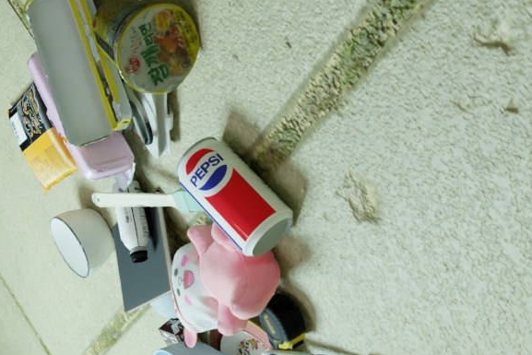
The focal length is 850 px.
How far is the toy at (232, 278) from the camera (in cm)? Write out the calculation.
Opposite edges: (194, 225), (194, 347)
Physical span ≈ 15.1 cm
Apparent span = 347 − 225 = 122 px
Depth = focal length × physical span / apparent span = 850 × 15.1 / 122 = 105.2 cm
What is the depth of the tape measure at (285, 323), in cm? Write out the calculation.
Opposite edges: (271, 297), (301, 343)
Physical span ≈ 6.6 cm
Apparent span = √((301 − 271)² + (343 − 297)²) = 55 px
Depth = focal length × physical span / apparent span = 850 × 6.6 / 55 = 102.0 cm
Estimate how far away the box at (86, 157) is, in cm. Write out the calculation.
Opposite edges: (34, 52), (111, 177)
Physical span ≈ 20.1 cm
Apparent span = √((111 − 34)² + (177 − 52)²) = 147 px
Depth = focal length × physical span / apparent span = 850 × 20.1 / 147 = 116.2 cm
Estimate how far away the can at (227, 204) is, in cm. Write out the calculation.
Opposite edges: (188, 149), (279, 243)
Physical span ≈ 14.5 cm
Apparent span = √((279 − 188)² + (243 − 149)²) = 131 px
Depth = focal length × physical span / apparent span = 850 × 14.5 / 131 = 94.1 cm
